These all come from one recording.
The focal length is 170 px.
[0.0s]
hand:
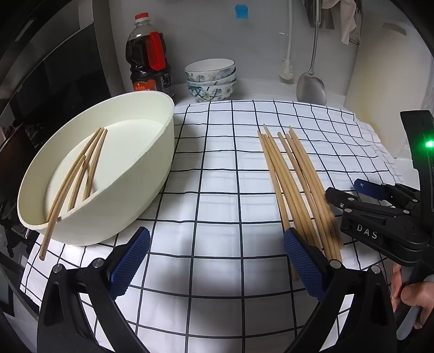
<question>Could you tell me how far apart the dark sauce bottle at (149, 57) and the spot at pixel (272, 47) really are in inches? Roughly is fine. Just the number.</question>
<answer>12</answer>
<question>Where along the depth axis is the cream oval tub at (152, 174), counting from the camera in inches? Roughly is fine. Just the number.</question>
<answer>6</answer>
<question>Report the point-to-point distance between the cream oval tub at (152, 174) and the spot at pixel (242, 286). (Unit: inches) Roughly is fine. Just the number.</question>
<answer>5</answer>
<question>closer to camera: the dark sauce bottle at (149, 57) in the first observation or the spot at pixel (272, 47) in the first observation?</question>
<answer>dark sauce bottle at (149, 57) in the first observation</answer>
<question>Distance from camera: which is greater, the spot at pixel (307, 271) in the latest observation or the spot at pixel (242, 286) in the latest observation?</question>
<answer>spot at pixel (242, 286) in the latest observation</answer>
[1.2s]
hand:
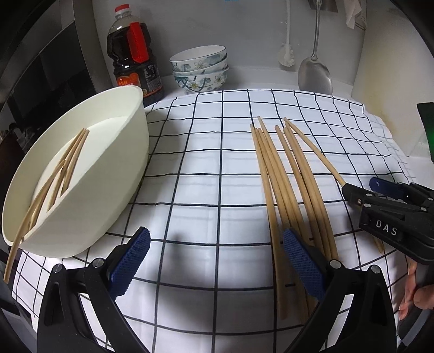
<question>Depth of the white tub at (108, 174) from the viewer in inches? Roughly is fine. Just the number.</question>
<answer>4</answer>
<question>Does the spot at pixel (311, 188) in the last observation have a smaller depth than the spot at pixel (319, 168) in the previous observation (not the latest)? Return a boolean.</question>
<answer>True</answer>
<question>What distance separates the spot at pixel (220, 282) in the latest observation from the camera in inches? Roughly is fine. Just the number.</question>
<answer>5</answer>
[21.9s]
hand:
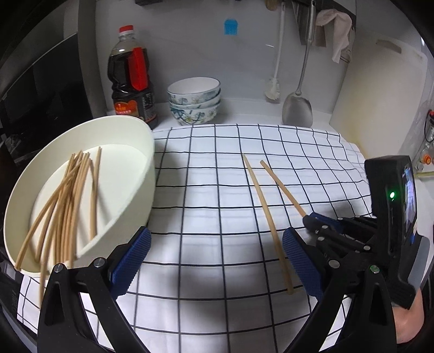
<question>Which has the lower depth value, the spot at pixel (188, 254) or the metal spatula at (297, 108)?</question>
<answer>spot at pixel (188, 254)</answer>
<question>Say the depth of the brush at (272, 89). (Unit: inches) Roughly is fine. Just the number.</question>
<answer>15</answer>
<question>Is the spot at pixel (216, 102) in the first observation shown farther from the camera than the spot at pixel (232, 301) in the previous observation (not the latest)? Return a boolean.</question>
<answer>True</answer>
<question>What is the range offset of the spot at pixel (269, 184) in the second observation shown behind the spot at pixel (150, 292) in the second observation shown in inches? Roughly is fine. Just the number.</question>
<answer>2</answer>
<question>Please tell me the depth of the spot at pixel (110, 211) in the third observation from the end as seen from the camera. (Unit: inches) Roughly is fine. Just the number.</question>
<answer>5</answer>
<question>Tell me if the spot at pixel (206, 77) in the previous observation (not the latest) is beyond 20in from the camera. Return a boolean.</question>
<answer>False</answer>
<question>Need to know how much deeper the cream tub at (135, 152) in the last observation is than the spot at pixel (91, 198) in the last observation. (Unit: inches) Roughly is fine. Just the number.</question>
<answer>3</answer>
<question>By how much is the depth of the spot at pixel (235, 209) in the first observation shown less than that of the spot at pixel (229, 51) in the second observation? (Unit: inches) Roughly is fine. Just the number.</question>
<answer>5</answer>
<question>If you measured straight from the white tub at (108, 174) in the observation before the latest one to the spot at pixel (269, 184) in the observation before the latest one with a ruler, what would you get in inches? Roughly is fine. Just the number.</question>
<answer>6</answer>
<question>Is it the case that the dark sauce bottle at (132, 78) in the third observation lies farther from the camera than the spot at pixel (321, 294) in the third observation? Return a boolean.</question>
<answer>True</answer>
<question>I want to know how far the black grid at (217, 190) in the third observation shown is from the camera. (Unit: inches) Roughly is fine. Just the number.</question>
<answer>9</answer>
